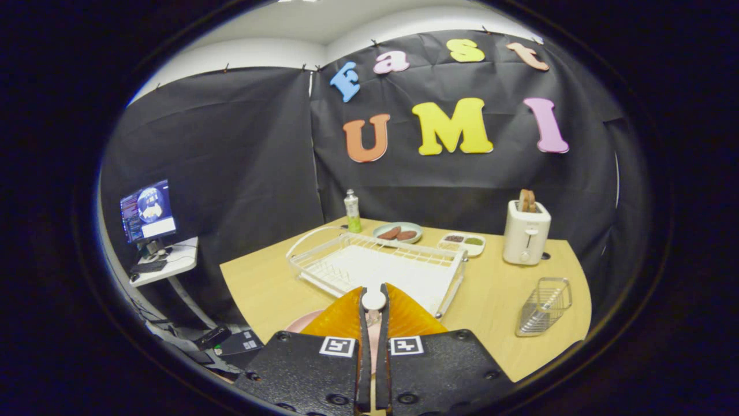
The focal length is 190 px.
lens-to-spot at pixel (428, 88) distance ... 27.5 inches
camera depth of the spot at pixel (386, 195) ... 39.3 inches
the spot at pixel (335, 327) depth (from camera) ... 3.2 inches
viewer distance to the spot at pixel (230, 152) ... 27.7 inches
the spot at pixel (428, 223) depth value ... 35.5 inches
